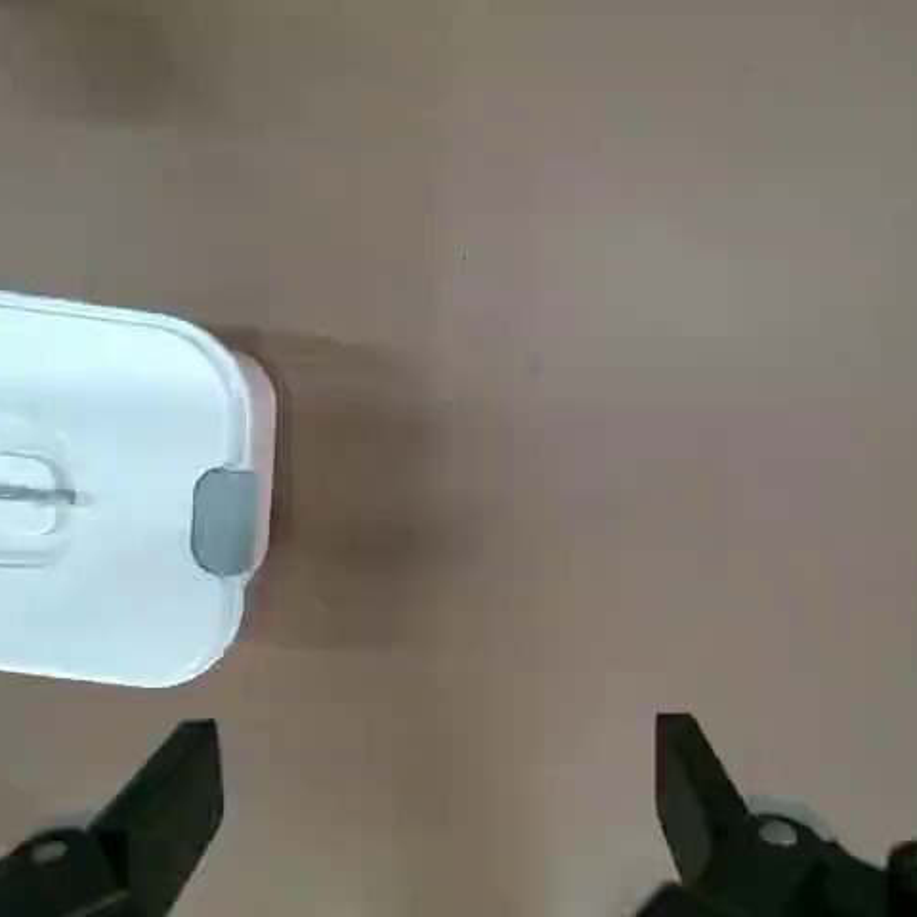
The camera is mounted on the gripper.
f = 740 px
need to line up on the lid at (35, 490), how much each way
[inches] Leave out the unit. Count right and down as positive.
-10.7, -0.1
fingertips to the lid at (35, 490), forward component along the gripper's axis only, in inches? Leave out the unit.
11.9
